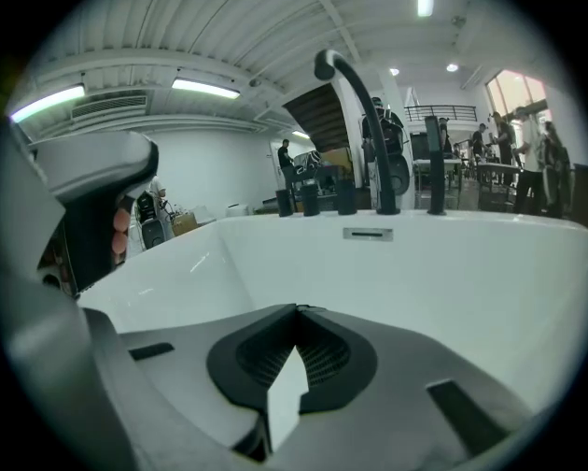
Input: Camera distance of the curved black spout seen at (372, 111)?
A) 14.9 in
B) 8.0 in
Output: B) 8.0 in
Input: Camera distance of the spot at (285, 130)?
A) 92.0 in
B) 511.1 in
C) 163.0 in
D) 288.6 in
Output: C) 163.0 in
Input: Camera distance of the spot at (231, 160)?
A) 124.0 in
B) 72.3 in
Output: A) 124.0 in
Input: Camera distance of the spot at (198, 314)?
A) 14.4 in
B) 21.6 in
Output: B) 21.6 in
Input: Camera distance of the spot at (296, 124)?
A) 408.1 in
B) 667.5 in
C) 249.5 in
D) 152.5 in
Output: D) 152.5 in
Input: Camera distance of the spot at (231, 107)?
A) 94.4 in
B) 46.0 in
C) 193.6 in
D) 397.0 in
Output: A) 94.4 in
